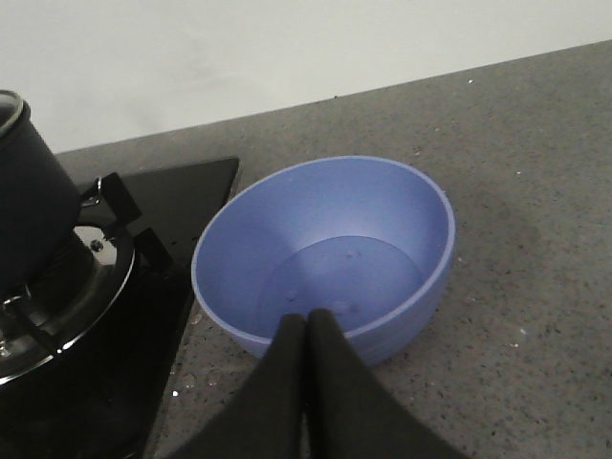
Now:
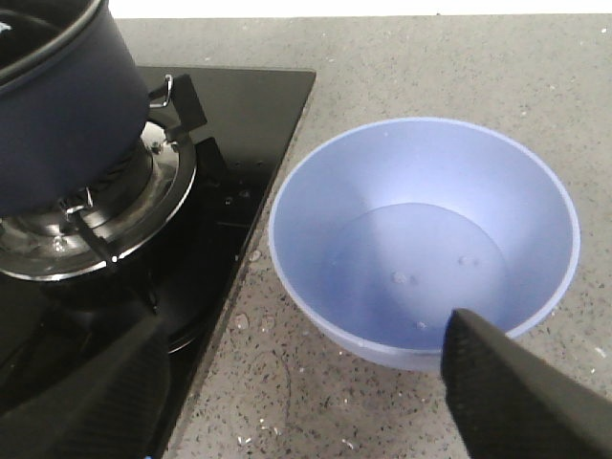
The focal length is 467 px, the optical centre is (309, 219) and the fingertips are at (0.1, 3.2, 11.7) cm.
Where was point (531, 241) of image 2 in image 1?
[427, 238]
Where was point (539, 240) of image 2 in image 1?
[431, 234]
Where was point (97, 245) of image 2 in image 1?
[40, 336]
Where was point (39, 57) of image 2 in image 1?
out of view
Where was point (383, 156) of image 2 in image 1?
[294, 200]
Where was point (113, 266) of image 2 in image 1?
[59, 357]
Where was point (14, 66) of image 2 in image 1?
out of view
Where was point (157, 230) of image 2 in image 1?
[100, 316]
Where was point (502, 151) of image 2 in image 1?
[387, 171]
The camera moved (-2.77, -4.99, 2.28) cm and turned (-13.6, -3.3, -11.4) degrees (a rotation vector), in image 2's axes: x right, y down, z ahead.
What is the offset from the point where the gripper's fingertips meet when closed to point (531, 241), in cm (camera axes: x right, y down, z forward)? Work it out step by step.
Same point in image 1: (427, 238)
Lens distortion: small
Corrected for the turn = (427, 238) rotated by (13.6, 3.3, 11.4) degrees = (463, 153)
Parallax in y = 153 - 241 = -88 px
Pixels from centre = 153 - 219 = -66 px
Depth = (focal length × move down - pixels from centre × move ahead) / parallax = (467 × (-4.99) - (-66) × 2.28) / (-88) = (-2330.33 - (-150.48)) / (-88) = -2179.85 / (-88) = 24.8 cm
Right of the camera = (x - centre x) × depth / focal length = (531 - 309) × 24.8 / 467 = 11.8 cm
Down from the camera = (y - centre y) × depth / focal length = (241 - 219) × 24.8 / 467 = 1.2 cm
Offset = (right, down, depth) - fingertips = (11.8, 1.2, 24.8) - (0.1, 3.2, 11.7) = (11.7, -2.0, 13.1) cm
Between the fingers? no
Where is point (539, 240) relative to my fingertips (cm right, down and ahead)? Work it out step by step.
Same point in image 1: (431, 234)
Lens distortion: small
Corrected for the turn = (431, 234) rotated by (13.6, 3.3, 11.4) degrees = (468, 149)
Parallax in y = 149 - 240 = -91 px
Pixels from centre = 149 - 219 = -70 px
Depth = (focal length × move down - pixels from centre × move ahead) / parallax = (467 × (-4.99) - (-70) × 2.28) / (-91) = (-2330.33 - (-159.6)) / (-91) = -2170.73 / (-91) = 23.9 cm
Right of the camera = (x - centre x) × depth / focal length = (539 - 309) × 23.9 / 467 = 11.8 cm
Down from the camera = (y - centre y) × depth / focal length = (240 - 219) × 23.9 / 467 = 1.1 cm
Offset = (right, down, depth) - fingertips = (11.8, 1.1, 23.9) - (0.1, 3.2, 11.7) = (11.7, -2.1, 12.2) cm
Between the fingers? no
